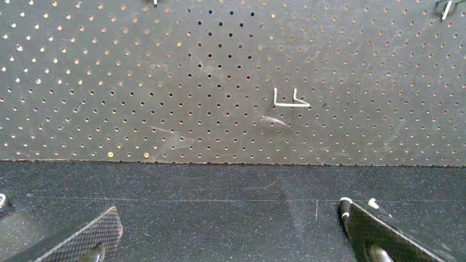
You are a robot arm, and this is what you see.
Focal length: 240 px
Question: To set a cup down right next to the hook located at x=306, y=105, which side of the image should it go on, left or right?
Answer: Right.

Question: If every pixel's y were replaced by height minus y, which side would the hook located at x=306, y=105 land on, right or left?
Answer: Right.

